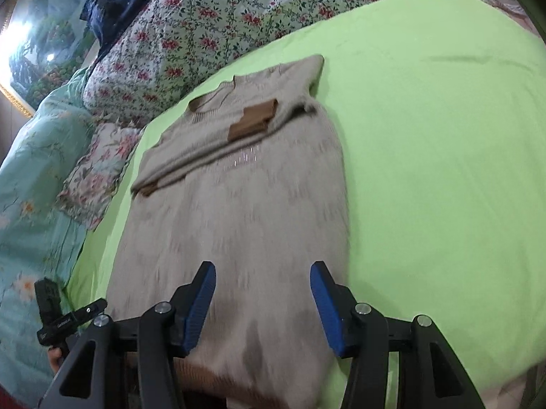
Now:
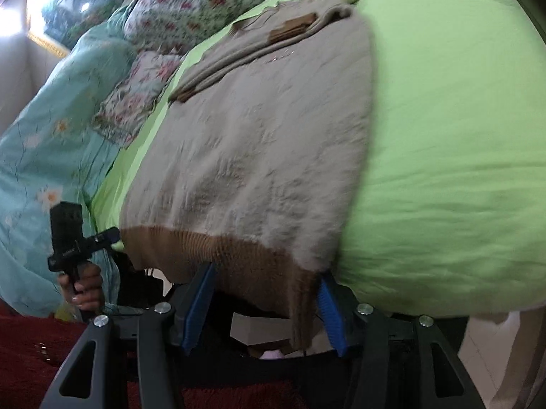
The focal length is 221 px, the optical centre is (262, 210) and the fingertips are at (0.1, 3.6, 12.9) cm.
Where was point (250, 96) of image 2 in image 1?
[217, 219]
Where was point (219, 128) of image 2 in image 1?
[192, 258]
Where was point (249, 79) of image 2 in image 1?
[214, 192]
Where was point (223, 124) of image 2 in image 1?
[194, 254]
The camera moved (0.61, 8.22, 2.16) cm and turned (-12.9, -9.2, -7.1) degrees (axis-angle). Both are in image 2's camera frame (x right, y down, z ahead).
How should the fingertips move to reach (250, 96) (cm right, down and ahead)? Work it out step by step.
Match in image 1: (217, 219)
Lens distortion: too large to triangulate
Depth by eye ~ 23.0 cm
Right of the camera ~ -1.3 cm
Down from the camera ~ -13.2 cm
From the fingertips = (right, down, depth) - fingertips = (-1.3, -13.2, 23.0) - (0.1, 3.6, 12.9) = (-1.4, -16.8, 10.1) cm
Would closing now pinch that exact spot? no
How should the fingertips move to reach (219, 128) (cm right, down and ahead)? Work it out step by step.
Match in image 1: (192, 258)
Lens distortion: too large to triangulate
Depth by eye ~ 22.5 cm
Right of the camera ~ -4.6 cm
Down from the camera ~ -9.0 cm
From the fingertips = (right, down, depth) - fingertips = (-4.6, -9.0, 22.5) - (0.1, 3.6, 12.9) = (-4.7, -12.6, 9.6) cm
Would closing now pinch that exact spot? no
